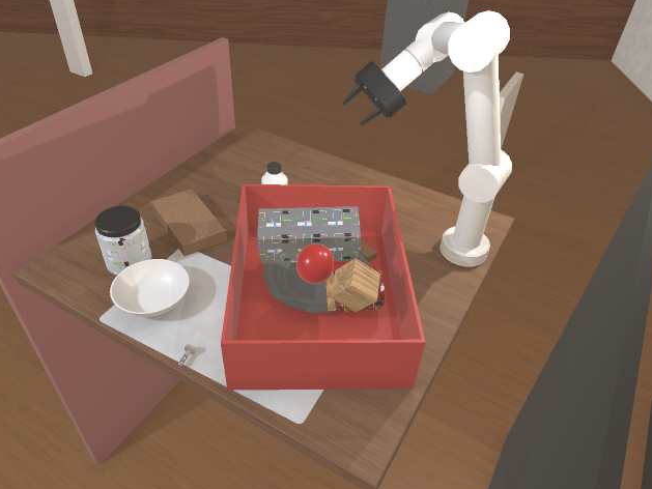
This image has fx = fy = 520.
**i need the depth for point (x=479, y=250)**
106.1 cm

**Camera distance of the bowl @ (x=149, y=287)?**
98.7 cm

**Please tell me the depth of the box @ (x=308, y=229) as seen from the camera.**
92.4 cm

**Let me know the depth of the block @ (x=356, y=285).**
80.6 cm

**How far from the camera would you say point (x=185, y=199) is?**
115.5 cm

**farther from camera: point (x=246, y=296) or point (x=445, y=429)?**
point (x=445, y=429)

